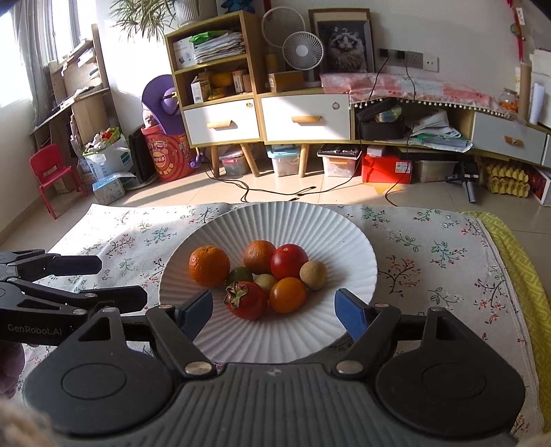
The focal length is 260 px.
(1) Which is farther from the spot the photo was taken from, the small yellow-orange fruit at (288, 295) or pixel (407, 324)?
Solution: The small yellow-orange fruit at (288, 295)
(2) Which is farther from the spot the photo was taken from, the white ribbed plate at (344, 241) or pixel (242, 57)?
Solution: Pixel (242, 57)
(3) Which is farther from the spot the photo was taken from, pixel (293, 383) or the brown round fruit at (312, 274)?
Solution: The brown round fruit at (312, 274)
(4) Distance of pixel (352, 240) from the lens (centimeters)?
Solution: ~25.3 centimeters
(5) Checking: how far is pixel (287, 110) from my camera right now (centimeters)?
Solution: ~96.3 centimeters
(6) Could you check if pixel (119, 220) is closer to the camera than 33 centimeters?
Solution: No
